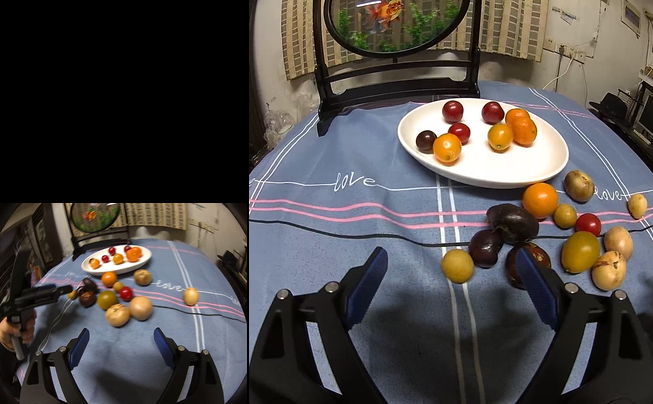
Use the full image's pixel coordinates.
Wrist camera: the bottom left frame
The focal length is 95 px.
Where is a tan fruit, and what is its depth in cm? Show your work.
Location: (117, 315)
Edges: (109, 323), (126, 306)
Size in the image = √((126 - 109)² + (323 - 306)²) = 24 px
Real size ≈ 4.0 cm
Depth = focal length · real size / size in the image = 95 · 4.0 / 24 = 15.8 cm
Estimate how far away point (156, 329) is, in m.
0.109
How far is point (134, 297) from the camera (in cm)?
20.7
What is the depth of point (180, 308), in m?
0.167
